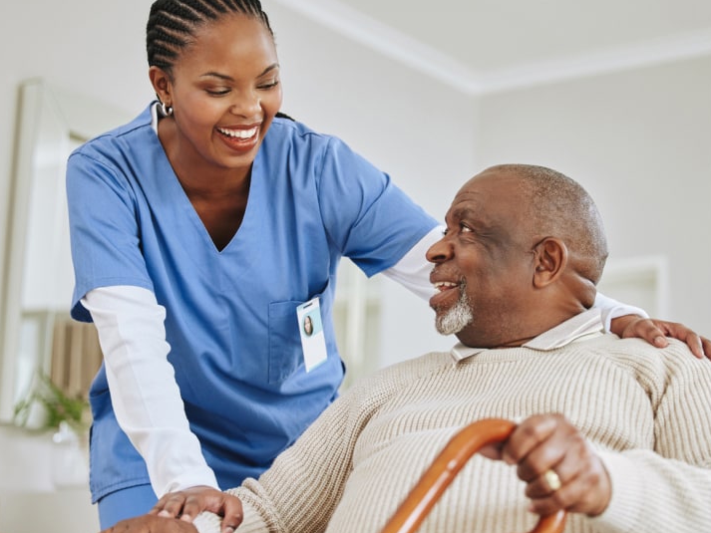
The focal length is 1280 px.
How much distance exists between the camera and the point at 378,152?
525 cm

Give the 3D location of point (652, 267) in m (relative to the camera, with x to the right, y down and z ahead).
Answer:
(1.24, 0.00, 5.32)

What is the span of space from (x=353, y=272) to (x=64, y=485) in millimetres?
1527

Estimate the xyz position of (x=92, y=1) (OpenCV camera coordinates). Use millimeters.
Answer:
(-831, -839, 4110)

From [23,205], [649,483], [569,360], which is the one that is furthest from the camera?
[23,205]

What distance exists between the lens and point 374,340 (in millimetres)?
5026

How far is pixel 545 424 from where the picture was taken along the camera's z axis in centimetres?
102

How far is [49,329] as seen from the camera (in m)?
3.77

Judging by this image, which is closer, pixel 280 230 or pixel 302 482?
pixel 302 482

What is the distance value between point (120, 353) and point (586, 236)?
0.63 m

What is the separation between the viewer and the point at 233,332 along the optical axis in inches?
76.3

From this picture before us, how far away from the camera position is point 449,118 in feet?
18.9

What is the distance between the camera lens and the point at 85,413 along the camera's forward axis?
3.88 metres

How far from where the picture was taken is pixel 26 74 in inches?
152

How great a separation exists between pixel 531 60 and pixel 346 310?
1524 mm

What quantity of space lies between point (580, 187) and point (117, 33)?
277 cm

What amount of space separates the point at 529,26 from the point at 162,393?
154 inches

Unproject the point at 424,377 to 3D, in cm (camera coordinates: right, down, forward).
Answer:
(9, 14, 164)

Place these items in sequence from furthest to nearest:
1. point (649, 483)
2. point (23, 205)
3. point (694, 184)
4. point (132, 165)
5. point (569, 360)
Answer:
point (694, 184)
point (23, 205)
point (132, 165)
point (569, 360)
point (649, 483)

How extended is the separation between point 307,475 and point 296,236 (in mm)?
463

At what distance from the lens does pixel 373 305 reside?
5039 mm

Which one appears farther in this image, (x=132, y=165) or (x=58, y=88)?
(x=58, y=88)

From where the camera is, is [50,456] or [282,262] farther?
[50,456]
